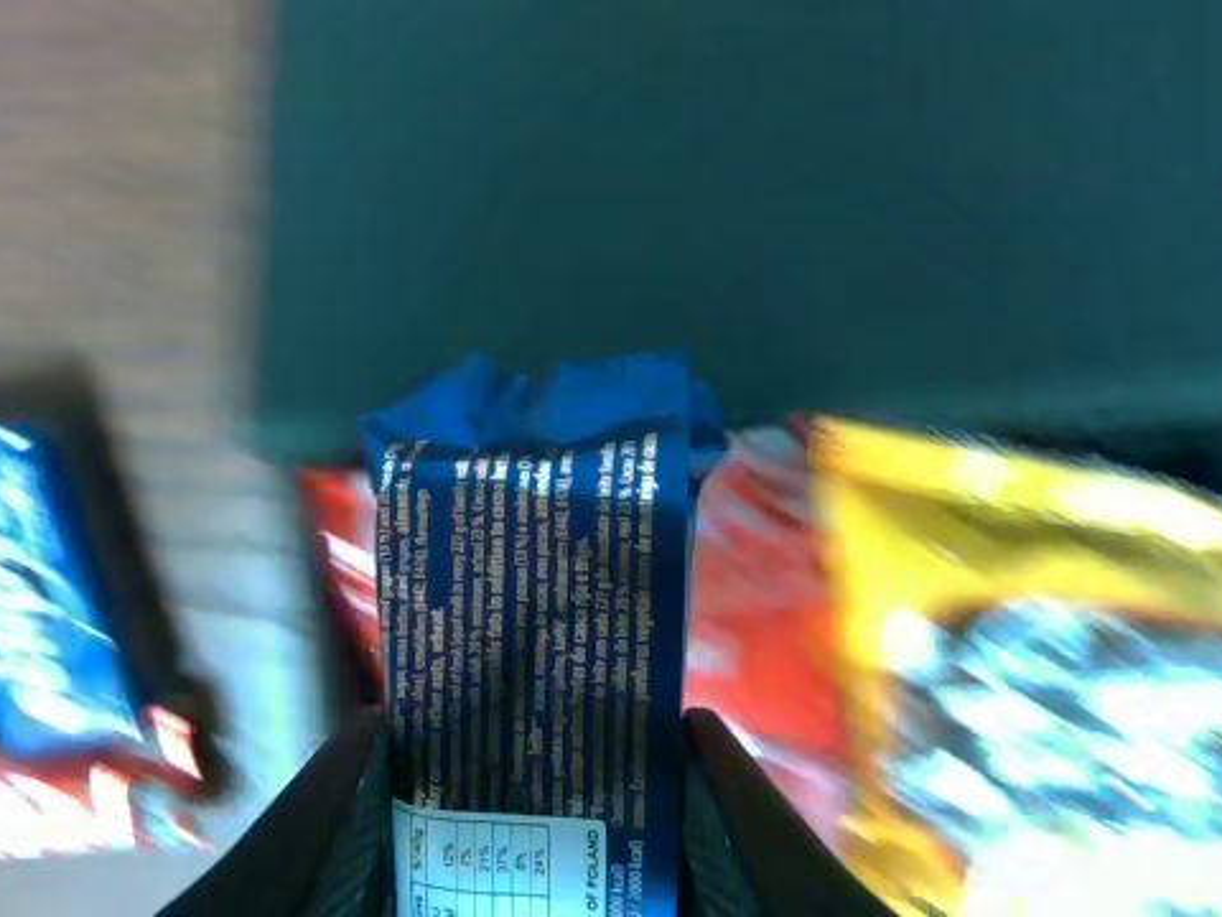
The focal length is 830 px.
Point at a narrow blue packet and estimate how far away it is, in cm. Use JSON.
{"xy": [538, 472], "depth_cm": 8.2}
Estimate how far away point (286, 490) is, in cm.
20.3
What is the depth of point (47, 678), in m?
0.193
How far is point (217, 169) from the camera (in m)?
0.187
